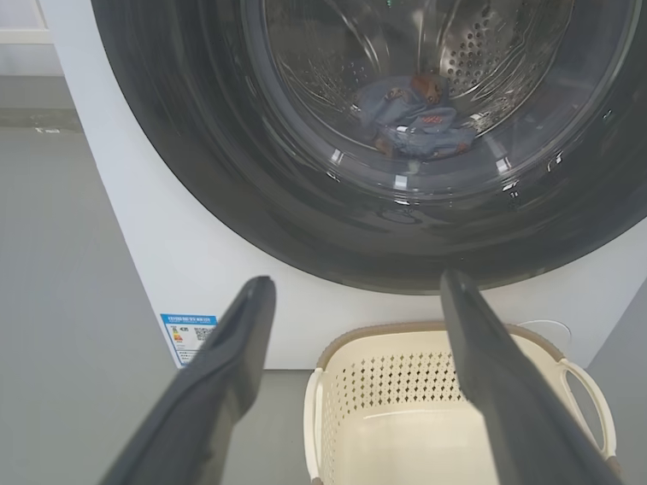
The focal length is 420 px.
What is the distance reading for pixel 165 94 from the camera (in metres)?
0.318

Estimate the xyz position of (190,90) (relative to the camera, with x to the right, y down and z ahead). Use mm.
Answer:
(-101, -117, 321)

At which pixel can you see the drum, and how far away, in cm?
(421, 117), 42.4 cm

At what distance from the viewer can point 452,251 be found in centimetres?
38.3

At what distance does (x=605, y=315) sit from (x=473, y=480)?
26.2 centimetres

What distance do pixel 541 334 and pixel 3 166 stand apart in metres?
1.149

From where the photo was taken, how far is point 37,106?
1.063 m

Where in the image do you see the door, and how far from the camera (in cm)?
(355, 277), 41.0 cm

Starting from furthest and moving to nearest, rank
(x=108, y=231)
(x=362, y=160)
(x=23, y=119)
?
(x=23, y=119) → (x=108, y=231) → (x=362, y=160)

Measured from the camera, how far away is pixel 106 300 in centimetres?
73.4

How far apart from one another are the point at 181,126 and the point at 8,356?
21.11 inches

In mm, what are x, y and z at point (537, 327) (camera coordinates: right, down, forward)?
(275, 111, 513)

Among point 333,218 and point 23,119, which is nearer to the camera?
point 333,218

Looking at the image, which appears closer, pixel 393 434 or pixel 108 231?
pixel 393 434

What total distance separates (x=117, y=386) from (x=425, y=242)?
0.482 meters

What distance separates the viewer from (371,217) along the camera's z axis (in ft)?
1.236

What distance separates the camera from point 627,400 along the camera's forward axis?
1.780 feet

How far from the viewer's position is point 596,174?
0.322 metres

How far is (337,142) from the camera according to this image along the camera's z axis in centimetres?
39.8
